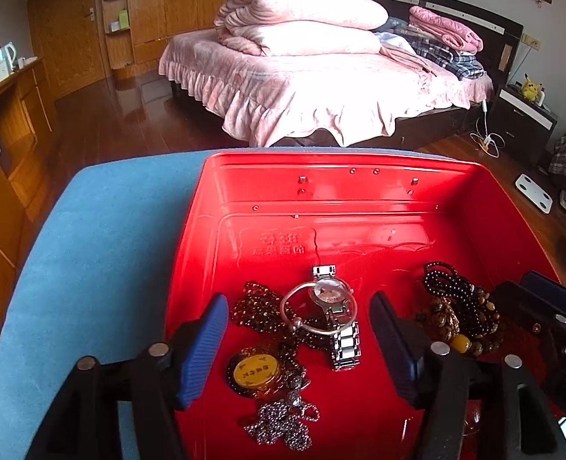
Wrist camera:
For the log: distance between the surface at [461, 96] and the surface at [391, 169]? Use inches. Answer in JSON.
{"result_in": 61.2}
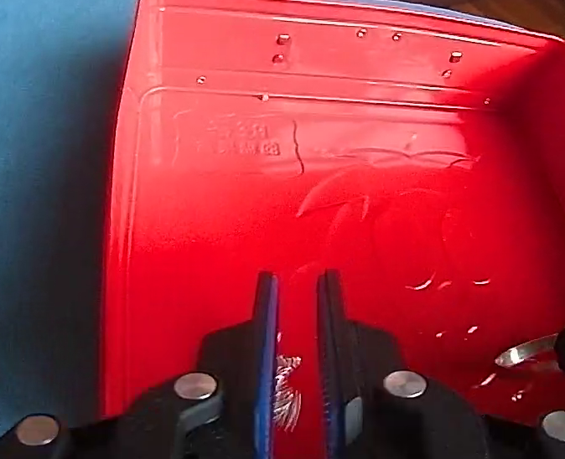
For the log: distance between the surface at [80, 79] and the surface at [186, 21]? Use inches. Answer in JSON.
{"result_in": 3.0}
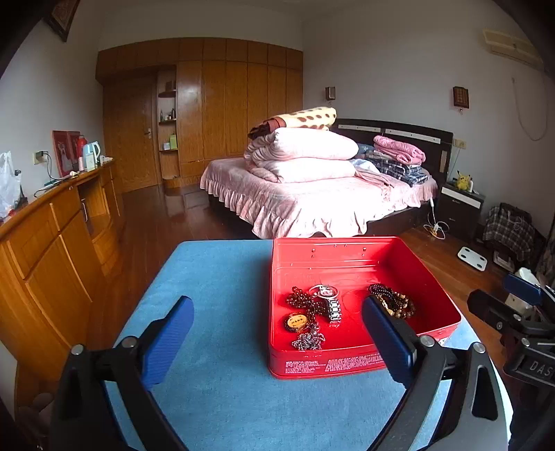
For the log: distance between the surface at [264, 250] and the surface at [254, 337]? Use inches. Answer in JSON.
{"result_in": 8.7}
